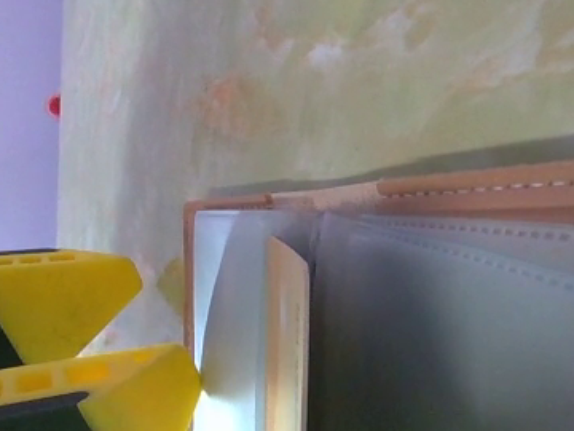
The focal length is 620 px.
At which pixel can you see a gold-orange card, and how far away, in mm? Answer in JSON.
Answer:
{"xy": [286, 355], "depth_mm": 120}

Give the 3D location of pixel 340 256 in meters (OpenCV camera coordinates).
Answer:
(0.010, 0.008, 0.117)

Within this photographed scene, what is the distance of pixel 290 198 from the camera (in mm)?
139

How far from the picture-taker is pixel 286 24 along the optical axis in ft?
0.486

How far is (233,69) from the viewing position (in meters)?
0.178

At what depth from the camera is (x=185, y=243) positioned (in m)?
0.200

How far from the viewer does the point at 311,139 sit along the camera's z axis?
13.3cm

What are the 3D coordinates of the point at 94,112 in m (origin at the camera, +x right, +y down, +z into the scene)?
(-0.123, -0.065, 0.407)

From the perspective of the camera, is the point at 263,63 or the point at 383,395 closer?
the point at 383,395

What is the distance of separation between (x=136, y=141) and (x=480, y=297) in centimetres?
23.2

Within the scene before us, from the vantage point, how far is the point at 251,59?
0.548ft

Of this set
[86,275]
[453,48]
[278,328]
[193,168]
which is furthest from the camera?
[86,275]

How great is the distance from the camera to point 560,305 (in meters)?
0.070

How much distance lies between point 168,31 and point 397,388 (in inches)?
7.38

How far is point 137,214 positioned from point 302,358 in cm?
18.8

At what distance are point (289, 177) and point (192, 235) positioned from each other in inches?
2.35

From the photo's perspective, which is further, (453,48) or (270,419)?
(270,419)

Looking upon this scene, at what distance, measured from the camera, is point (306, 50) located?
5.40 inches
